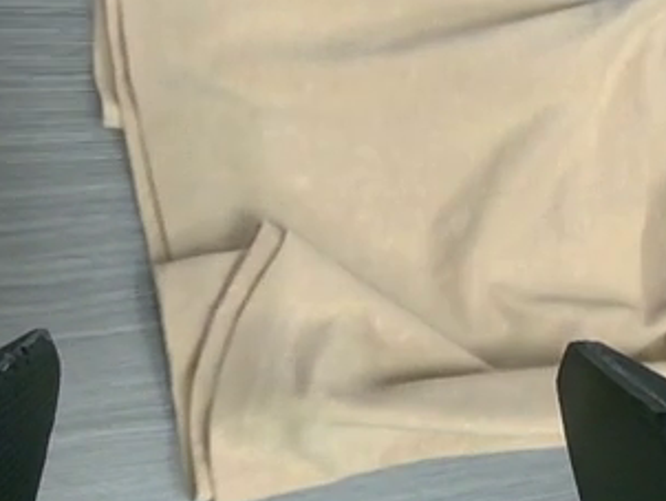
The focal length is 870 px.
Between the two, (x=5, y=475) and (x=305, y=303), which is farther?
(x=305, y=303)

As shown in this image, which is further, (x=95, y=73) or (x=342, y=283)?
(x=342, y=283)

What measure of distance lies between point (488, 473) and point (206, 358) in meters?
0.13

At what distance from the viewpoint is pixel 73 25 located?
0.998 ft

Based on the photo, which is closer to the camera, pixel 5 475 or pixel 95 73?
pixel 5 475

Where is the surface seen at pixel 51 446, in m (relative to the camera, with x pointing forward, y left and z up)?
(0.299, 0.097, -0.068)

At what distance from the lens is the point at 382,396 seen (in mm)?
327

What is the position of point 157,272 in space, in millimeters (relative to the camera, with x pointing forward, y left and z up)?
(309, 62, -8)

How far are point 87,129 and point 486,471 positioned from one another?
0.670 ft

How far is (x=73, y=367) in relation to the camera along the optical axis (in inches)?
11.88

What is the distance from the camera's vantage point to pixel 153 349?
0.31 metres

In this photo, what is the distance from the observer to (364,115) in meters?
0.34

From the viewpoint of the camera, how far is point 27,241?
298 mm

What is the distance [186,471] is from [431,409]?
9.2 centimetres

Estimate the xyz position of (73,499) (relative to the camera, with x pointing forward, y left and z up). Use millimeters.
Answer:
(301, 90, -87)

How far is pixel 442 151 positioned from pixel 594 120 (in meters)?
0.07

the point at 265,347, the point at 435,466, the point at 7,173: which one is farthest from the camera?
the point at 435,466

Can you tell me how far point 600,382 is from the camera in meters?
0.13

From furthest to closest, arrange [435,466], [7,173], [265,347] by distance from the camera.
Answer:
[435,466]
[265,347]
[7,173]

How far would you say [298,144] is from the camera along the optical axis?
327 mm

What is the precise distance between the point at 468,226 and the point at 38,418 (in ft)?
0.77

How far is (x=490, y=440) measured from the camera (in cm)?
32.9

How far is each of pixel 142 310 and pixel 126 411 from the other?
3.6 centimetres
